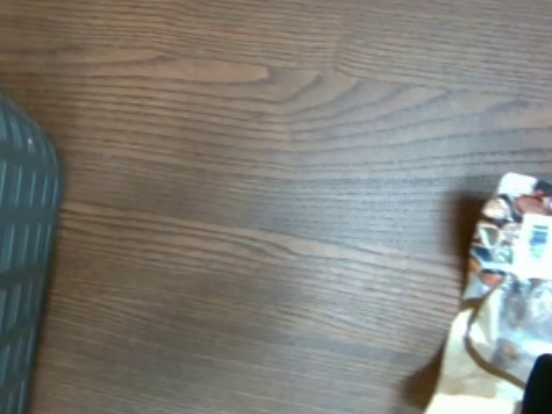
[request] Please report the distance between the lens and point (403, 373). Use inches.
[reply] Roughly 15.6 in
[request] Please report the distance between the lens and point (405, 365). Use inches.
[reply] Roughly 15.6 in
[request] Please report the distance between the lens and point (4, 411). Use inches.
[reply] Roughly 12.5 in
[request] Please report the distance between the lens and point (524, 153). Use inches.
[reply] Roughly 16.0 in
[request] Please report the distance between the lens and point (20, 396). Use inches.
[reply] Roughly 13.9 in
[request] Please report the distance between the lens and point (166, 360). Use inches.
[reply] Roughly 15.5 in
